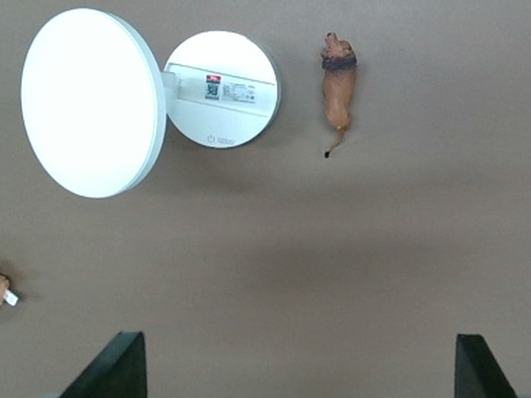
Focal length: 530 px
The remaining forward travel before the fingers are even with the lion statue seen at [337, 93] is 13.9 inches.
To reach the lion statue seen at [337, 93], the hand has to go right.
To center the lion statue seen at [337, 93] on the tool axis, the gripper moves 0.5 inches to the right and 3.3 inches up.
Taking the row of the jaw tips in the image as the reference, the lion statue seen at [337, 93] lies above it.
